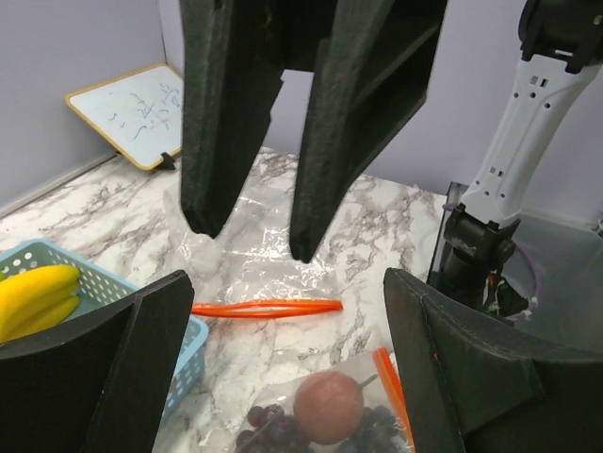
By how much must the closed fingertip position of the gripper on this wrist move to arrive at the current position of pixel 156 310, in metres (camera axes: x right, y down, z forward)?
(-0.039, 0.006, -0.036)

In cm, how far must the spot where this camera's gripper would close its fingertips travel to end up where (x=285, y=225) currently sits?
52.1

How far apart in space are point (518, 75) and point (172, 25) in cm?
79.1

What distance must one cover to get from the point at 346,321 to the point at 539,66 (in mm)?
370

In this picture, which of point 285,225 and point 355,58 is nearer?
point 355,58

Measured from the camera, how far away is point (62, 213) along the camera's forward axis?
2.148ft

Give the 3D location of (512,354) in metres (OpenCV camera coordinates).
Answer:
(0.037, 0.022, 0.065)

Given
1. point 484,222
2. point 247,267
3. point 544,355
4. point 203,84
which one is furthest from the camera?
point 247,267

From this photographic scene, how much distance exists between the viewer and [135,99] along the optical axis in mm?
807

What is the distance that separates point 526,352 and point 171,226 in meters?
0.645

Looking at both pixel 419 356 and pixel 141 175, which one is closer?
pixel 419 356

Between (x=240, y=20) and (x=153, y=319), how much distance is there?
0.087m

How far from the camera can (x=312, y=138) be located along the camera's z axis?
3.15 inches

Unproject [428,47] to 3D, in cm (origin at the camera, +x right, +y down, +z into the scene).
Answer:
(3.7, -5.6, 11.1)

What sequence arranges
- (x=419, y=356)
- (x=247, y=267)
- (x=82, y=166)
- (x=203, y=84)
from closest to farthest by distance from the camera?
(x=203, y=84)
(x=419, y=356)
(x=247, y=267)
(x=82, y=166)

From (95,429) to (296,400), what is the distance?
0.991ft

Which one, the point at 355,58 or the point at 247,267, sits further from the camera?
the point at 247,267

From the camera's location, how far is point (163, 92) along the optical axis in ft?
2.844

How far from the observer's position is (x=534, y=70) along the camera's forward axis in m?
0.367

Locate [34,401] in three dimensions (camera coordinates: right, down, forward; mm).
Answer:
(-47, 29, 63)

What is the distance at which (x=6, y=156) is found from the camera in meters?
0.650

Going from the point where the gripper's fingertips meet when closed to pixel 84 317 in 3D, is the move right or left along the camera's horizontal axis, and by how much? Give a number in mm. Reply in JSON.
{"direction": "left", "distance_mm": 50}

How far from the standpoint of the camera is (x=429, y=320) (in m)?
0.102

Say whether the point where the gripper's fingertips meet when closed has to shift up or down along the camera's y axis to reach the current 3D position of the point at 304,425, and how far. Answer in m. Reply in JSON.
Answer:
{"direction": "down", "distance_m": 0.153}

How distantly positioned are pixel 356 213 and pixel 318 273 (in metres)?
0.181

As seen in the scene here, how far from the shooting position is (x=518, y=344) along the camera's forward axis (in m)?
0.073

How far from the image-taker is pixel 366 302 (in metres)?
0.543
